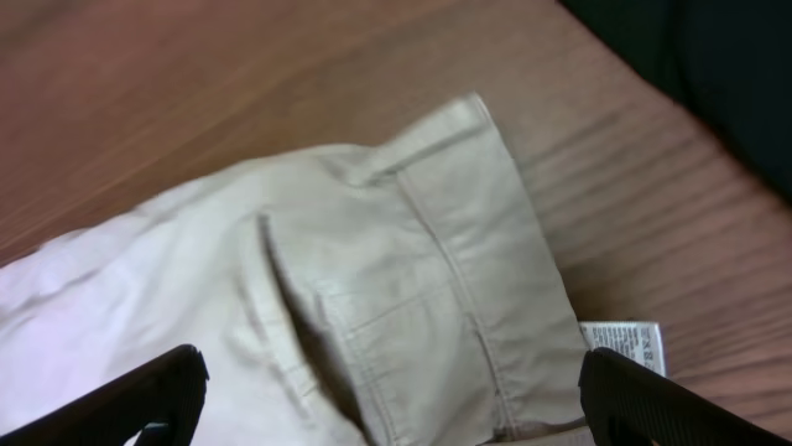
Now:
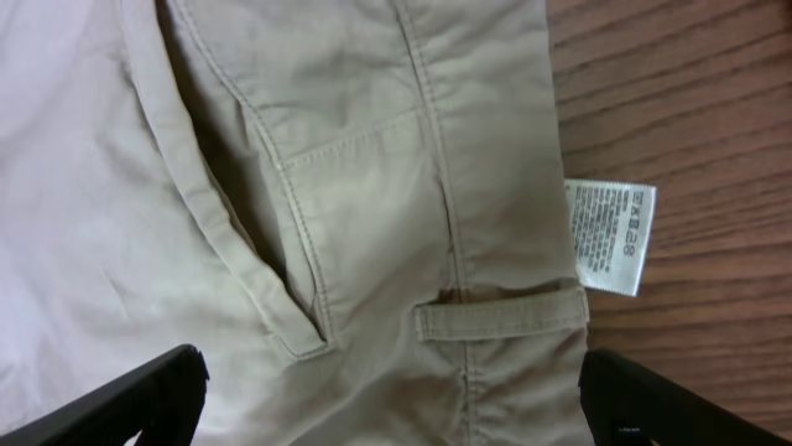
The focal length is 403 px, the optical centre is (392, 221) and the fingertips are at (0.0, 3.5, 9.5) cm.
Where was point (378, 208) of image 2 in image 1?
[432, 362]
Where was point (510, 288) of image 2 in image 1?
[553, 423]
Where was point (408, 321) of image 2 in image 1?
out of view
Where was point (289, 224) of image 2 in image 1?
[362, 382]
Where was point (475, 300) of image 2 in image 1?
[525, 437]
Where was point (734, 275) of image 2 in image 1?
[768, 386]
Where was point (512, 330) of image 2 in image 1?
out of view
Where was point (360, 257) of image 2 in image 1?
[423, 405]
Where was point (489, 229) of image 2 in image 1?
[526, 373]
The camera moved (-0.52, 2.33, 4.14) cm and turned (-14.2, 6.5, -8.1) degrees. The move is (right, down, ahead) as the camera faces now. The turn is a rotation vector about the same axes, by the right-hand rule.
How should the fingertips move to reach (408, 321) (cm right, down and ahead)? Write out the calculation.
Same point in image 1: out of view, so can't triangulate
Depth ≈ 17.1 cm
Right of the camera = (x - centre x) · depth / focal length = (408 - 392) · 17.1 / 403 = 0.7 cm
Down from the camera = (y - centre y) · depth / focal length = (321 - 221) · 17.1 / 403 = 4.2 cm
Offset = (right, down, depth) - fingertips = (0.7, 4.2, 17.1) - (0.0, 3.5, 9.5) = (0.7, 0.7, 7.6) cm
Would closing now pinch that exact spot? no
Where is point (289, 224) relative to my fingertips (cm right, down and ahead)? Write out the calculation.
Same point in image 1: (362, 382)
Lens distortion: small
Without the rotation = (362, 382) rotated by (14.2, -6.5, 8.1) degrees = (304, 268)
Shift in y = 268 - 224 = 44 px
Pixels from centre = 268 - 221 = 47 px
Depth = (focal length · move down - pixels from centre · move ahead) / shift = (403 · 2.33 - 47 · 4.14) / 44 = (938.99 - 194.58) / 44 = 744.41 / 44 = 16.9 cm
Right of the camera = (x - centre x) · depth / focal length = (289 - 392) · 16.9 / 403 = -4.3 cm
Down from the camera = (y - centre y) · depth / focal length = (224 - 221) · 16.9 / 403 = 0.1 cm
Offset = (right, down, depth) - fingertips = (-4.3, 0.1, 16.9) - (0.0, 3.5, 9.5) = (-4.3, -3.4, 7.4) cm
Would closing now pinch that exact spot? no
